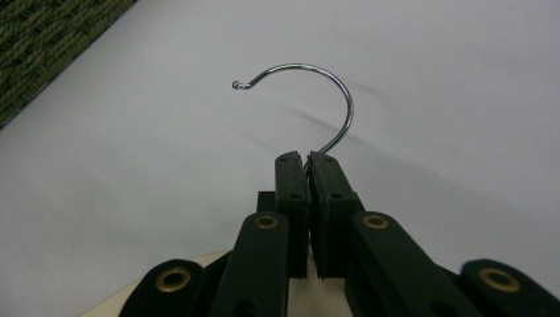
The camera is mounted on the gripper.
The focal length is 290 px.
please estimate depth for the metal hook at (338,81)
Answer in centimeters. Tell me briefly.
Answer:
Its depth is about 16.5 centimetres.
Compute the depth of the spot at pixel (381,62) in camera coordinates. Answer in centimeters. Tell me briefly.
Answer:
Looks like 16.4 centimetres.
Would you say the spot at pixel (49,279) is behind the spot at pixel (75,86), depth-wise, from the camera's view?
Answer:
no
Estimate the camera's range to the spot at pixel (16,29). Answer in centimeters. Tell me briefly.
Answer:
I'd estimate 19.9 centimetres.
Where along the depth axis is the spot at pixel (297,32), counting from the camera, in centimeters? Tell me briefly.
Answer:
The camera is 19.0 centimetres from the spot at pixel (297,32).
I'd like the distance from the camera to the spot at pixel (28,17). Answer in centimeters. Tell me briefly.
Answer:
About 20.1 centimetres.
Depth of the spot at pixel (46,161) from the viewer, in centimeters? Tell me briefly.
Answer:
I'd estimate 19.2 centimetres.
